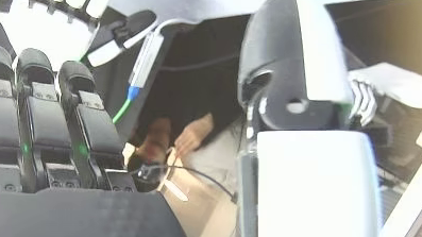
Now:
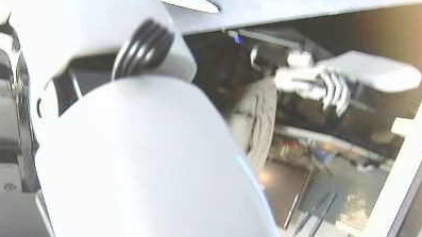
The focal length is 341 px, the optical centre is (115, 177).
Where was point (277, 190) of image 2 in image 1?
hidden
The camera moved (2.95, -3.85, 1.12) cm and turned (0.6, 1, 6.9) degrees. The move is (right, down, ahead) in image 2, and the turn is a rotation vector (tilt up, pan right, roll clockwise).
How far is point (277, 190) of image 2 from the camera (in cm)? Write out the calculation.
Same point in image 1: hidden, so can't triangulate
Depth by eye ≈ 162.6 cm
